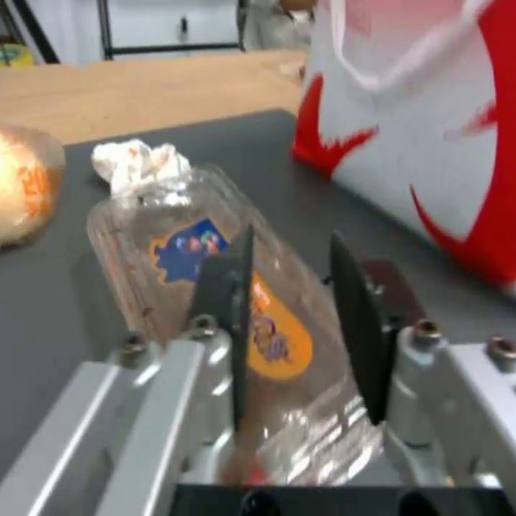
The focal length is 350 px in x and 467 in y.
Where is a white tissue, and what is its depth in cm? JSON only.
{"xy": [129, 165], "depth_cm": 30.1}
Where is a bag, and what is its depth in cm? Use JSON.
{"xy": [456, 112], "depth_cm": 24.6}
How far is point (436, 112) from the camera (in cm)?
25.6
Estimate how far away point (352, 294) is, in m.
0.111
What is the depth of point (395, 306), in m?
0.094
